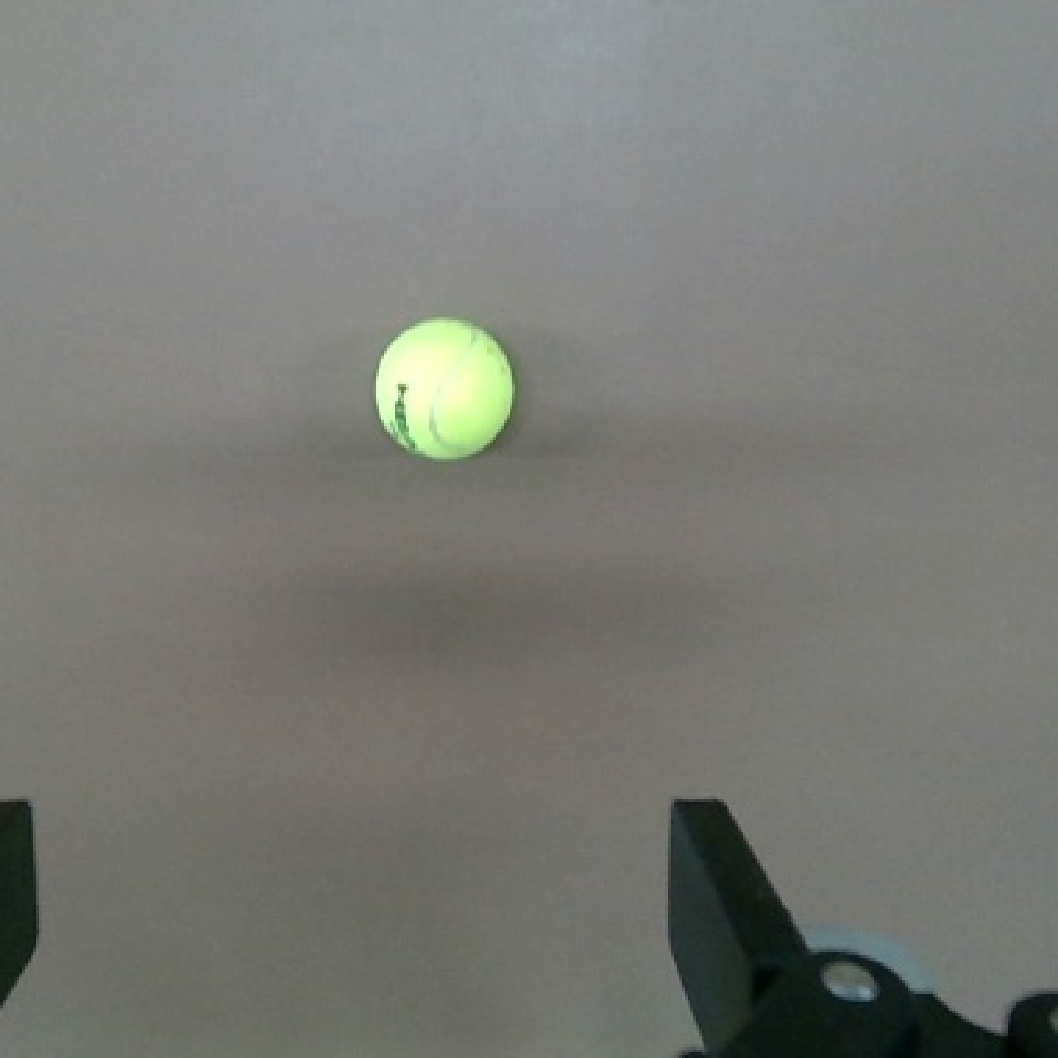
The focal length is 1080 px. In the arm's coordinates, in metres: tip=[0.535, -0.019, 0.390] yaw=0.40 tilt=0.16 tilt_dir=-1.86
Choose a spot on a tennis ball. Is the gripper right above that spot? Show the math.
Tennis ball: pixel (444, 371)
Where the gripper would land: (476, 388)
Offset right in the picture ≈ -0.014 m
Offset up in the picture ≈ 0.009 m
Picture right, in the arm's axes = (cos(yaw), sin(yaw)) = (cos(0.40), sin(0.40)) = (0.921, 0.389)
Picture up, in the arm's axes = (-sin(yaw), cos(yaw)) = (-0.389, 0.921)
Move = offset right * picture right + offset up * picture up = -0.014 * (0.921, 0.389) + 0.009 * (-0.389, 0.921) = (-0.016, 0.003) m
New position = tip + move = (0.535, -0.019) + (-0.016, 0.003) = (0.519, -0.016) m
Distance to move = sqrt((-0.016)^2 + 0.003^2) = 0.016 m
Lined up (within 0.02 m)? 0.016 < 0.02, so yes
